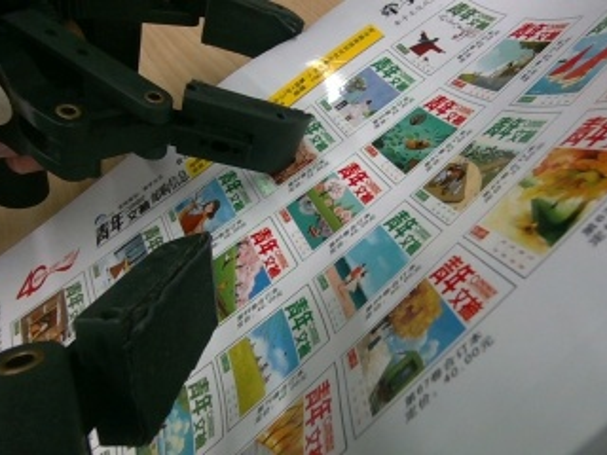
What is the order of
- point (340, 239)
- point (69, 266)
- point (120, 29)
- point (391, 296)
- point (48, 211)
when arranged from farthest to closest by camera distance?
point (48, 211) → point (69, 266) → point (120, 29) → point (340, 239) → point (391, 296)

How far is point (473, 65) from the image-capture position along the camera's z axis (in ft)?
0.484

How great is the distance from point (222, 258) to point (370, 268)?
0.059m

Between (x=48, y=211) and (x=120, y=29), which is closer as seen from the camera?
(x=120, y=29)

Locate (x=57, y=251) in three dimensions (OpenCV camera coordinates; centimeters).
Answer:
(-11.3, 1.1, 20.1)

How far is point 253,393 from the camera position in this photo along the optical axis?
0.426ft

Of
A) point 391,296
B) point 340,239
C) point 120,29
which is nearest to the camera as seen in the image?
point 391,296

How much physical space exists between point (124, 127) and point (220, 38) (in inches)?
3.32

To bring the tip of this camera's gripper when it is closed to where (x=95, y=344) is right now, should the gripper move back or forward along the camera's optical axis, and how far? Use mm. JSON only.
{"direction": "back", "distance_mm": 50}

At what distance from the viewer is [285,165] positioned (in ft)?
0.518

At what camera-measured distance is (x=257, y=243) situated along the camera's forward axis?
15.4 cm

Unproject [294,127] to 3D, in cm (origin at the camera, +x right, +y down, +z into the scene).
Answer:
(-0.3, -3.4, 14.3)

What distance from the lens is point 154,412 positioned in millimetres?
65

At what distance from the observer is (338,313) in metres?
0.128

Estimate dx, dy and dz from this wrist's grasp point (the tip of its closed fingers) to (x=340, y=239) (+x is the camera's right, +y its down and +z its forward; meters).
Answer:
(-0.006, -0.002, 0.028)

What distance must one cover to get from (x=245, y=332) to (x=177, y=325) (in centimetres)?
6.9

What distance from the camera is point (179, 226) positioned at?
17.4 cm

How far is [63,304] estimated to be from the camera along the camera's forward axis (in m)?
0.183

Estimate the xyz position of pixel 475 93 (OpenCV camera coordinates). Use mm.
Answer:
(61, -48, 142)

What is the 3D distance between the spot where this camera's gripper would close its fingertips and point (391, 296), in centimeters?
1.7

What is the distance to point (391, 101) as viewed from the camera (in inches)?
6.11

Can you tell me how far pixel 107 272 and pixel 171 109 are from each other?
84 millimetres

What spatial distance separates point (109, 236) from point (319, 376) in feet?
0.394

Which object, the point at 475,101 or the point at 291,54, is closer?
the point at 475,101

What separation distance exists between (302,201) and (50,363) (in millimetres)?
104

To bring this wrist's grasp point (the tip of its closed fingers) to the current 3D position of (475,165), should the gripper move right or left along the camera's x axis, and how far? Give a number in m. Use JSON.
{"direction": "right", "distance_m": 0.035}
